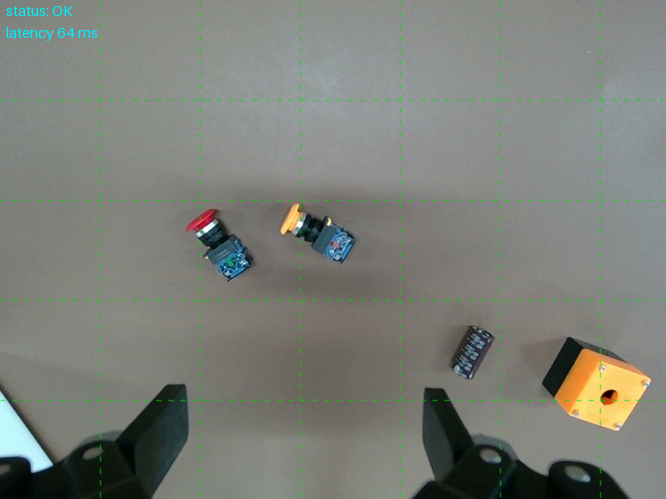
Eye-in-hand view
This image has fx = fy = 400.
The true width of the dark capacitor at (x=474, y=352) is 3 centimetres.
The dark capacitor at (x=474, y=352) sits 49 centimetres from the camera.
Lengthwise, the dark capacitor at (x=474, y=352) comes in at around 6 centimetres.
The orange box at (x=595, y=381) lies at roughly 47 centimetres from the camera.
